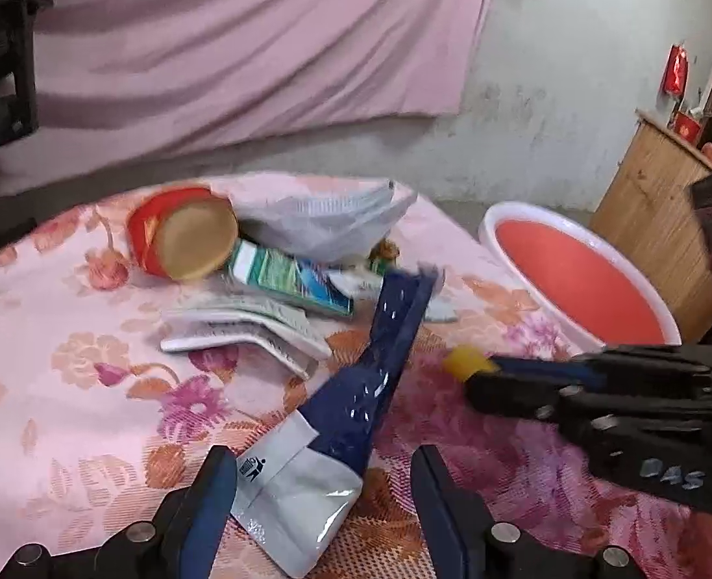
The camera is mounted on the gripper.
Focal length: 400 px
Give me the depth of the blue wrapper. (Use 'n/a' if it's out of view.)
Answer: It's 11.8 centimetres away.
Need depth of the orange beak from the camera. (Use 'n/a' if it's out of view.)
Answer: n/a
Based on this photo, what's the distance between the surface at x=158, y=547 and the surface at x=564, y=279?
Answer: ~55.6 centimetres
